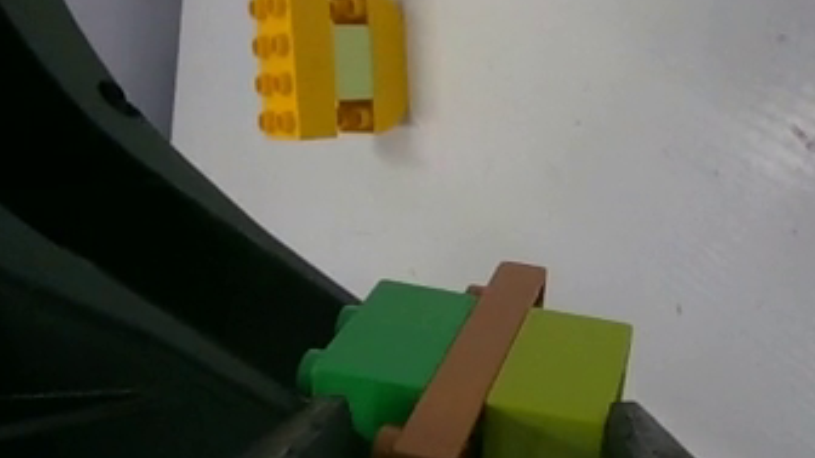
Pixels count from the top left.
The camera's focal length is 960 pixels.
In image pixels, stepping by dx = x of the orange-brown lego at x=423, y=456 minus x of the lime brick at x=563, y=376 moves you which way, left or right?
Left
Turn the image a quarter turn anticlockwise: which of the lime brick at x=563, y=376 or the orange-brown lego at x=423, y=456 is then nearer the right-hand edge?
The orange-brown lego
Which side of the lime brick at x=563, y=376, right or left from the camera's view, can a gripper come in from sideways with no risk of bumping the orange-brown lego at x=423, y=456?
Right
